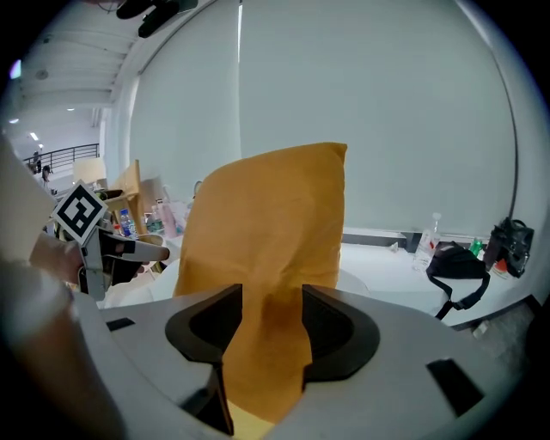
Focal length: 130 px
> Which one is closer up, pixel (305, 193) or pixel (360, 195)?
pixel (305, 193)
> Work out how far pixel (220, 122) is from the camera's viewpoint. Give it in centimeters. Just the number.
59.6
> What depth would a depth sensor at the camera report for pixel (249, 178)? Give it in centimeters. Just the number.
19.6
